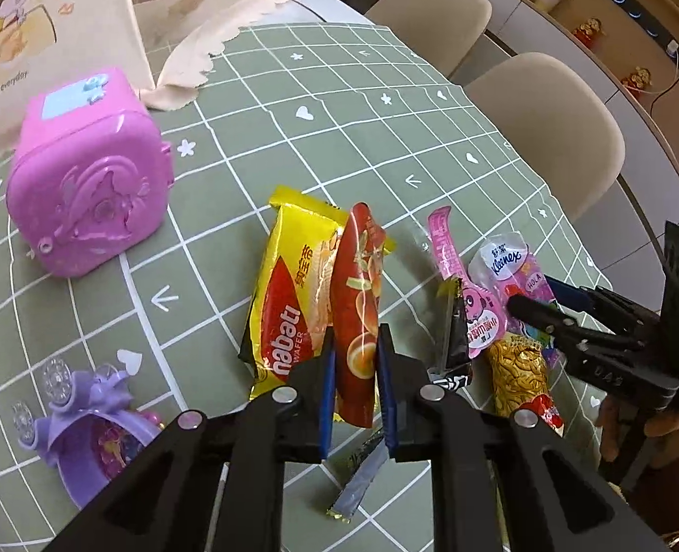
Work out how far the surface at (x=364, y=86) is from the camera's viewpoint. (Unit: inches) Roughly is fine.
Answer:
The depth is 11 in.
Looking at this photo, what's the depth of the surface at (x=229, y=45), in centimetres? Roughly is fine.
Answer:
Estimated at 24 cm.
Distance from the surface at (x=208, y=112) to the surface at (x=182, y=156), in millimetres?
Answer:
About 52 mm.
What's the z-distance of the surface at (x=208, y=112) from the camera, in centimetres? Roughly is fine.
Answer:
20 cm, roughly.
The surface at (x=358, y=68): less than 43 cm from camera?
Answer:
yes
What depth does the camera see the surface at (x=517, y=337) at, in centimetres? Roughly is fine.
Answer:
It's about 18 cm away.
